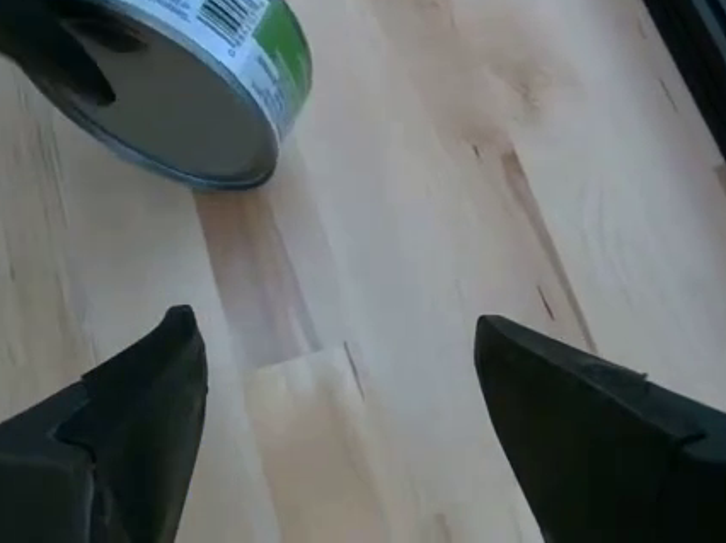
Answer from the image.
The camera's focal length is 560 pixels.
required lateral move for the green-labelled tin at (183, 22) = Left.
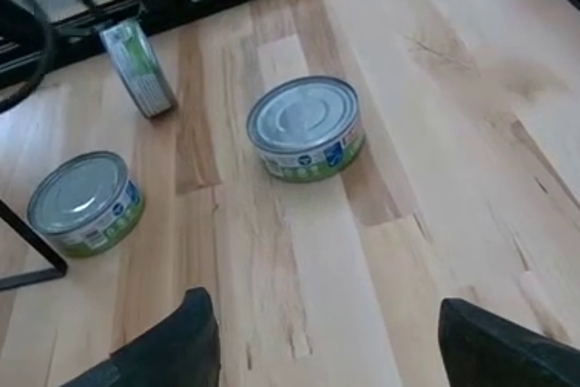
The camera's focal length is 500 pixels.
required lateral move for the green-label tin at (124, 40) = Left.
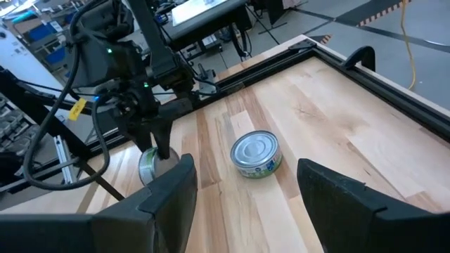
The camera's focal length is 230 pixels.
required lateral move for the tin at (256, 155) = Right.
